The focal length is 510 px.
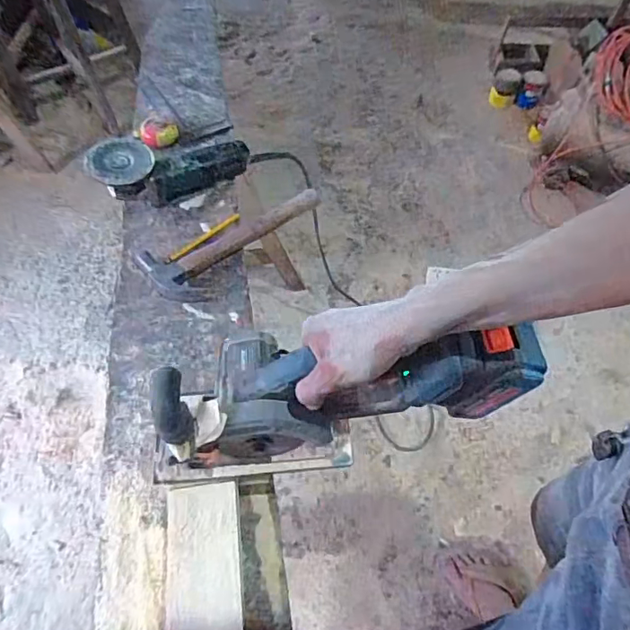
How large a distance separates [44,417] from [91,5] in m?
1.646

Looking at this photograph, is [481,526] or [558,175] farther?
[558,175]

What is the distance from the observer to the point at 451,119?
2.088 meters

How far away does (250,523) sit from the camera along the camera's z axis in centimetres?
63.3

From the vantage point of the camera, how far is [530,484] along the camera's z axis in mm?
1338

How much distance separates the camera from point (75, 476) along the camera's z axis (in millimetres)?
1303

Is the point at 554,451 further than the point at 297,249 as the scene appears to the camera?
No

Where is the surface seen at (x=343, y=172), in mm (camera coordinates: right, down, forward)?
(105, -527, 1892)

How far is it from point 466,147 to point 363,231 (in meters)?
0.620

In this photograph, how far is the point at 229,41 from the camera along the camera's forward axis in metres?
2.300

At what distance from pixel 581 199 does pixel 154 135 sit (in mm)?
1550

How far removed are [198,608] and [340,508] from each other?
0.803 meters

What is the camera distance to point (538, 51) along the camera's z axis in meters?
2.218

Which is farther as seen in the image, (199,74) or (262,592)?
(199,74)

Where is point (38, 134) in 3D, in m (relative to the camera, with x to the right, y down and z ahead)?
(-1.012, -0.661, 1.866)

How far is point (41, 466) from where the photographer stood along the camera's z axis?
1.324m

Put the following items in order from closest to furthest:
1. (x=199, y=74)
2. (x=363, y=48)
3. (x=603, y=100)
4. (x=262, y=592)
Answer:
(x=262, y=592) < (x=199, y=74) < (x=603, y=100) < (x=363, y=48)

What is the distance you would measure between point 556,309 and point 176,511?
17.31 inches

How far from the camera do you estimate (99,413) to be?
4.533 feet

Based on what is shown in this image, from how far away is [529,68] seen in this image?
2180mm

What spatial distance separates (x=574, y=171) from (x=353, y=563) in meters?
1.565

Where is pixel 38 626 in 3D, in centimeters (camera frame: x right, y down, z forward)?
(-61.4, 69.1, 113.1)

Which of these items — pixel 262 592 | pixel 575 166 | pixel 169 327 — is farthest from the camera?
pixel 575 166
